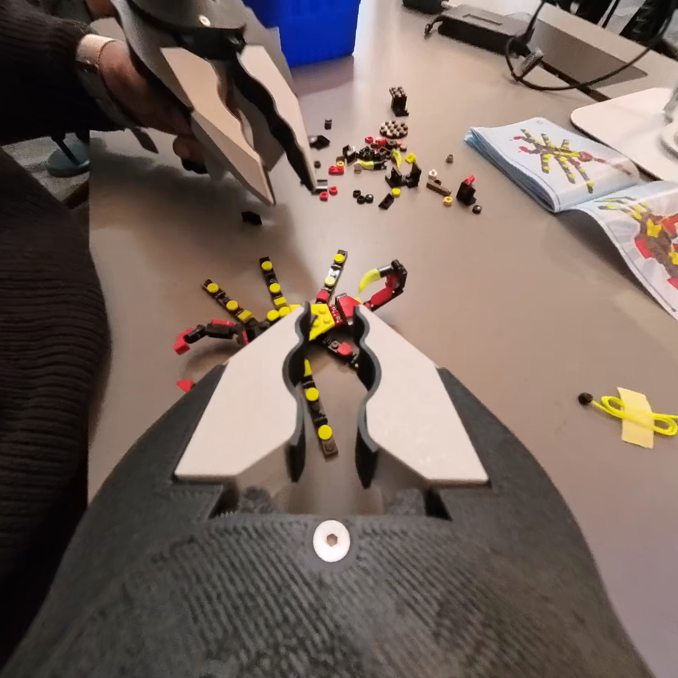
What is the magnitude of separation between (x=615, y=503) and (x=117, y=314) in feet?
1.10

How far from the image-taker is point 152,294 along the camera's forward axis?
22.9 centimetres

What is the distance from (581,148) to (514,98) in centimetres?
12.9

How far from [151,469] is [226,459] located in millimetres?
16

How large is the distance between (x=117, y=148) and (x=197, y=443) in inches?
16.02

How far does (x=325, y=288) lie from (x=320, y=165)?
160 millimetres

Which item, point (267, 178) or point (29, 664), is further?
point (267, 178)

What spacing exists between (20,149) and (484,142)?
7.647ft

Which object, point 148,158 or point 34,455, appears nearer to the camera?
point 34,455

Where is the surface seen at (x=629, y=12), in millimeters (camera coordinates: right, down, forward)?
(1819, -2058, 1885)

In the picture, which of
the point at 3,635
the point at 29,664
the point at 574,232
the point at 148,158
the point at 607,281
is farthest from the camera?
the point at 148,158

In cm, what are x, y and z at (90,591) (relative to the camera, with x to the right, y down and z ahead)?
(-3.9, 4.0, 4.7)

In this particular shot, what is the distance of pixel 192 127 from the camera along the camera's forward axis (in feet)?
0.59

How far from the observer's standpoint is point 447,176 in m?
0.30

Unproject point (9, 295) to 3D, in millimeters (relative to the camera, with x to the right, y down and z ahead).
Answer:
(-195, -26, 173)

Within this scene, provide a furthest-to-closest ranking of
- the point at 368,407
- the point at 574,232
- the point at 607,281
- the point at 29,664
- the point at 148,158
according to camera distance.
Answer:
the point at 148,158 > the point at 574,232 > the point at 607,281 > the point at 368,407 > the point at 29,664

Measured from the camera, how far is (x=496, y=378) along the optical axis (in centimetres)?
19.9

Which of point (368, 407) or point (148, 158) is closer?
point (368, 407)

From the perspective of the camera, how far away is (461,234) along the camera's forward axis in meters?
0.26

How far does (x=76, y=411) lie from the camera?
176mm

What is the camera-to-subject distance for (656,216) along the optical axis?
247mm

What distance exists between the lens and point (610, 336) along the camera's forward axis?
213 mm

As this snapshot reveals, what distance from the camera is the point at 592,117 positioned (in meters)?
0.34
